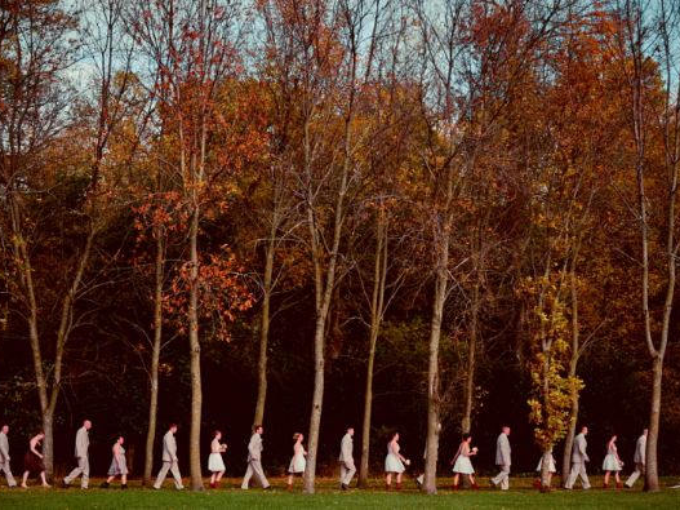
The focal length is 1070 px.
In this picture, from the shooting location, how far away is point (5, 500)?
72.0 ft

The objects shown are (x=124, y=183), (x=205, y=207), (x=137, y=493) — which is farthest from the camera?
(x=124, y=183)

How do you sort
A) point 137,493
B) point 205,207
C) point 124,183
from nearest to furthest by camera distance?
point 137,493
point 205,207
point 124,183

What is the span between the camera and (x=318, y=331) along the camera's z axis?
27.3 metres

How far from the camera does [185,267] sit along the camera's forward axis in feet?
90.7

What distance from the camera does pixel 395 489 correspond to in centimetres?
3133

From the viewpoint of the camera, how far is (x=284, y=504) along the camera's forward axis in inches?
863

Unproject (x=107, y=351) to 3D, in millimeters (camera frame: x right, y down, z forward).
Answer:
(-9386, 3912, 42927)

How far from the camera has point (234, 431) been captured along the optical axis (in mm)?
44151

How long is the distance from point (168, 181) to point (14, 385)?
1074 centimetres

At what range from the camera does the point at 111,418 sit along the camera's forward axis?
4246 centimetres

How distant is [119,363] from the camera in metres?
42.4

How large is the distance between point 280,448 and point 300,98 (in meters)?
18.7

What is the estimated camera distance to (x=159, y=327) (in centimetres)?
3231

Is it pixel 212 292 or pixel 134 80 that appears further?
pixel 134 80

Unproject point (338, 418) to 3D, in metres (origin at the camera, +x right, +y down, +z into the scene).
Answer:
(-0.06, 6.85, 44.64)

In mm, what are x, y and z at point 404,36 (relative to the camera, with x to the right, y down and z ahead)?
(1926, -6516, 31967)

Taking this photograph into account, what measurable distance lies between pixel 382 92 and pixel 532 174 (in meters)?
5.43

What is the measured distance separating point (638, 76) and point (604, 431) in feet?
63.3

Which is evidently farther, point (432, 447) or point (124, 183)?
point (124, 183)

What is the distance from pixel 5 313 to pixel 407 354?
16733 millimetres

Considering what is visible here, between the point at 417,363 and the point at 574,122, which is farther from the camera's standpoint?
the point at 417,363

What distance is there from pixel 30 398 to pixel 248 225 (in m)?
11.1
